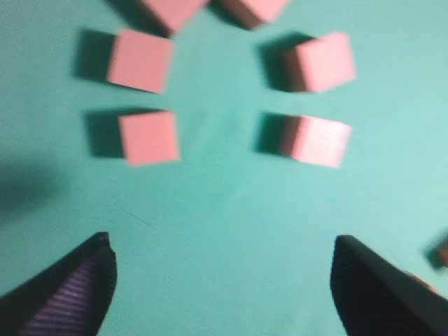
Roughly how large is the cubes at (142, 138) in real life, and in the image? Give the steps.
Real size: about 3.4 cm
Edges: (122, 141), (176, 134)
Size in pixels = sqrt((176 - 122)^2 + (141 - 134)^2) = 54 px
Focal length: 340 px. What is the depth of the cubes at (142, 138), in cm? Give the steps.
Distance from the camera = focal length * real size / size in pixels = 340 * 3.4 / 54 = 21.4 cm
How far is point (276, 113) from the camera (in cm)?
26.8
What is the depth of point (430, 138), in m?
0.313
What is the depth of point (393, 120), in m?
0.301
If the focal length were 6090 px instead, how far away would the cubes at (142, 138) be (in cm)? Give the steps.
Distance from the camera = focal length * real size / size in pixels = 6090 * 3.4 / 54 = 383.4 cm
